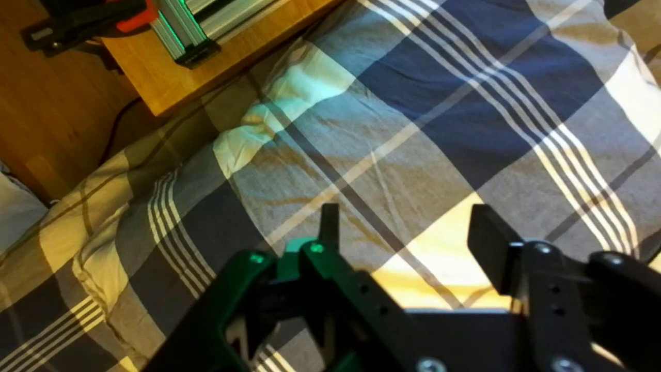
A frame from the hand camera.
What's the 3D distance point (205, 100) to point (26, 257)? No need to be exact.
About 34 centimeters.
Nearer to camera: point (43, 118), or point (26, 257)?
Point (26, 257).
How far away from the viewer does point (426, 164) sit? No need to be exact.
About 36 centimeters.
